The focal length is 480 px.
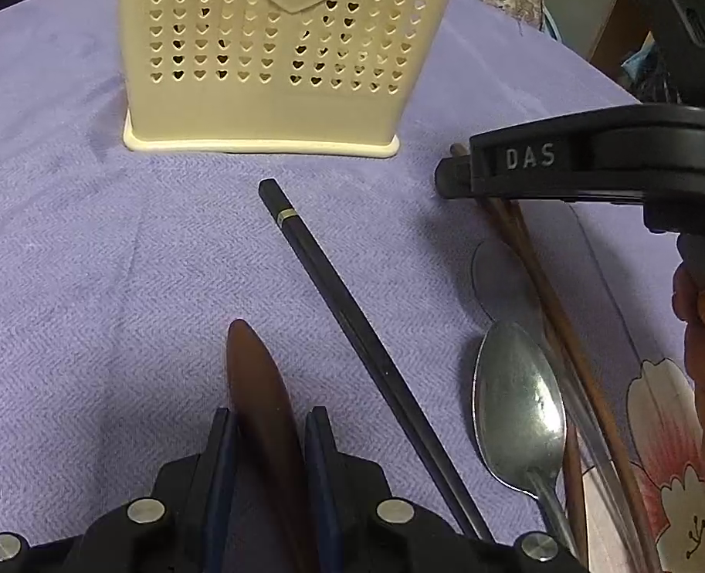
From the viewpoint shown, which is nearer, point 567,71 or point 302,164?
point 302,164

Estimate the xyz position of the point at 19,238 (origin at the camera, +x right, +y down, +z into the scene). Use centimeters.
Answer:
(-12.0, -1.9, 14.2)

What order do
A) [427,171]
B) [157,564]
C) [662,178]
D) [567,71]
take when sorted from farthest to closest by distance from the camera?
1. [567,71]
2. [427,171]
3. [662,178]
4. [157,564]

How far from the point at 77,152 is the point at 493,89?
0.938 ft

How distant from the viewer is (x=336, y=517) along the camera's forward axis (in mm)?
79

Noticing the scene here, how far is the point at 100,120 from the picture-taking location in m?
0.19

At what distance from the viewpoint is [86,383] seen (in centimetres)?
11.8

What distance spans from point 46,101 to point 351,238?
0.18m

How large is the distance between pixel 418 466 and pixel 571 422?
0.207 ft

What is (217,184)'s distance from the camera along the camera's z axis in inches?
7.22

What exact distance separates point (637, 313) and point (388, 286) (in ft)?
0.45

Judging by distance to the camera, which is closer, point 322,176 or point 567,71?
point 322,176

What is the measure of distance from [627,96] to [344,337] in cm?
50.6

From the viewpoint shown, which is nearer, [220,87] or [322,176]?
[220,87]

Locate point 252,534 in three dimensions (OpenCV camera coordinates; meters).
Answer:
(-0.024, 0.063, 0.107)

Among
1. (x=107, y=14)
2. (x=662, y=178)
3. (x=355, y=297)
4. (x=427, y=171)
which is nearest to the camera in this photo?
(x=662, y=178)

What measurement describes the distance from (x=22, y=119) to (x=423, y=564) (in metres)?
0.25

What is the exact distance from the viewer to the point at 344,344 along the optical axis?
0.497ft

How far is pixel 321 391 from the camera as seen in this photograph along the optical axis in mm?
138

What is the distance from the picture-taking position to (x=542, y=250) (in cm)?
21.3

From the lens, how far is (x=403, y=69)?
0.19 m

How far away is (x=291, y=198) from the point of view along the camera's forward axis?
0.19 metres

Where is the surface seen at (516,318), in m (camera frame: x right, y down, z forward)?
(0.065, 0.012, 0.179)
